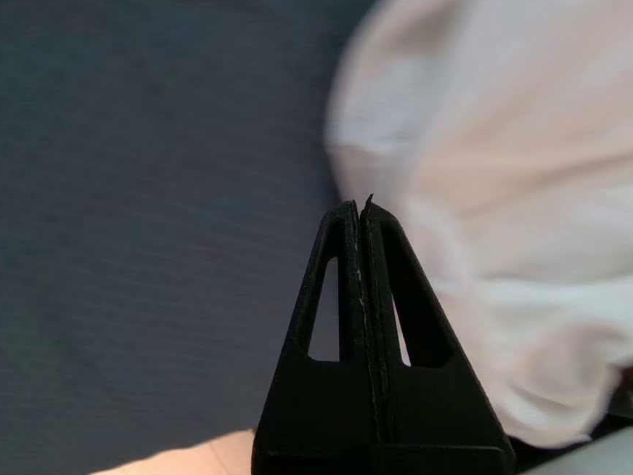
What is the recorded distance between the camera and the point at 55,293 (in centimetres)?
18.2

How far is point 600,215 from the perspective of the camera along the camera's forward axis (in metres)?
0.19

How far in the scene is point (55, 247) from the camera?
0.17 m

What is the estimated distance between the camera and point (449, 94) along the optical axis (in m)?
0.15

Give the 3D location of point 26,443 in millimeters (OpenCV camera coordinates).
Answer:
(-135, 96, 219)

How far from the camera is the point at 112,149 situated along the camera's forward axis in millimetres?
163

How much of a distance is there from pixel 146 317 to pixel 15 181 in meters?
0.07

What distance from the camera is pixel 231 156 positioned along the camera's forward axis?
17.4cm

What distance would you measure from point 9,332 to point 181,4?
0.14 m

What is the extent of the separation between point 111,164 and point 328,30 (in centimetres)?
8.8

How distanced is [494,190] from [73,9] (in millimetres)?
155

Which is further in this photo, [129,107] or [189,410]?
[189,410]

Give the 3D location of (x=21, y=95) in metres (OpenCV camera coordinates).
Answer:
(-0.094, -0.045, 0.150)

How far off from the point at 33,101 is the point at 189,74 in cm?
5.1

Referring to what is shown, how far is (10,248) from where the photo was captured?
0.558 feet

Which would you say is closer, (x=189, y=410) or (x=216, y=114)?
(x=216, y=114)

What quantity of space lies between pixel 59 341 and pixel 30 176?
0.07 meters

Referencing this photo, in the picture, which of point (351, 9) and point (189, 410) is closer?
point (351, 9)

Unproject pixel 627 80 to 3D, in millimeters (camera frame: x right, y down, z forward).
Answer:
(113, -57, 171)

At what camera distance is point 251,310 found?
211 millimetres

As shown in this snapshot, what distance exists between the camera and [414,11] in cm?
14.1
